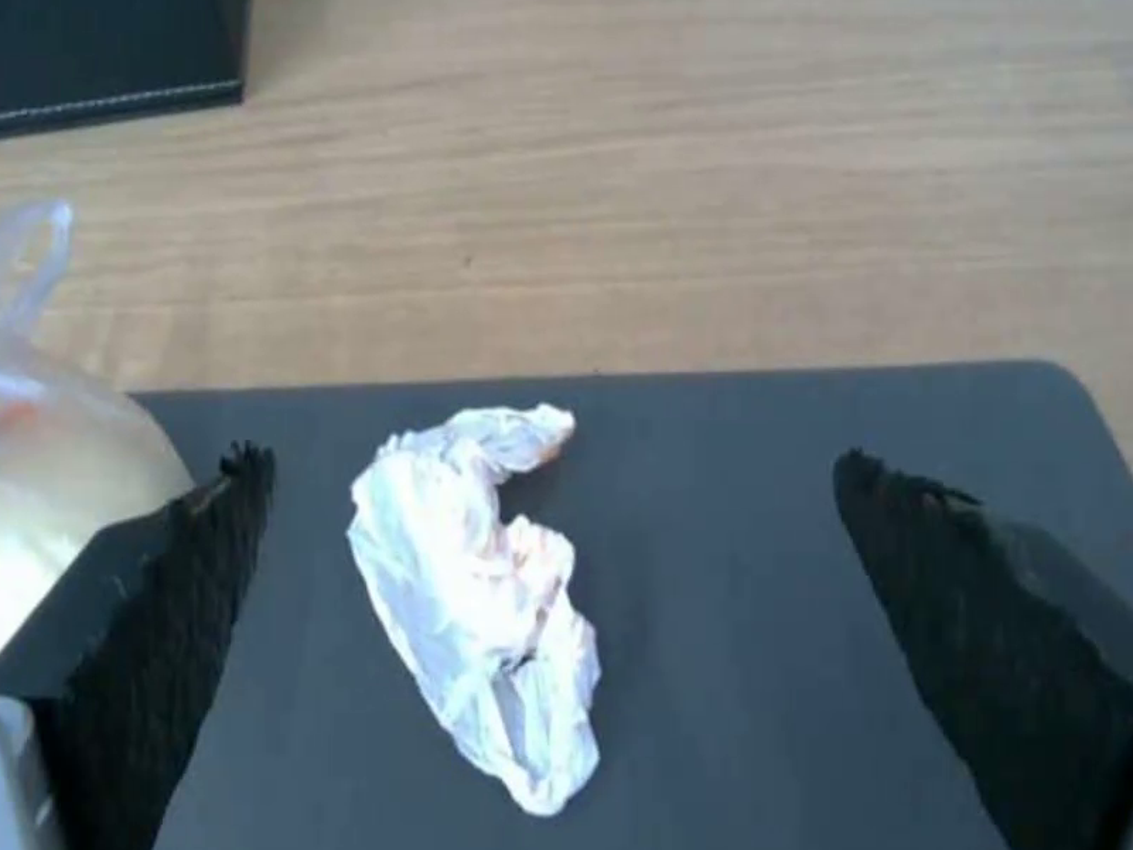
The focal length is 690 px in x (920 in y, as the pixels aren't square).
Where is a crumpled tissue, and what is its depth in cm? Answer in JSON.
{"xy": [480, 594], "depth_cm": 19.8}
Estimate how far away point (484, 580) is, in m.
0.199
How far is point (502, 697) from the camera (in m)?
0.190
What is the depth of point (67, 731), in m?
0.070
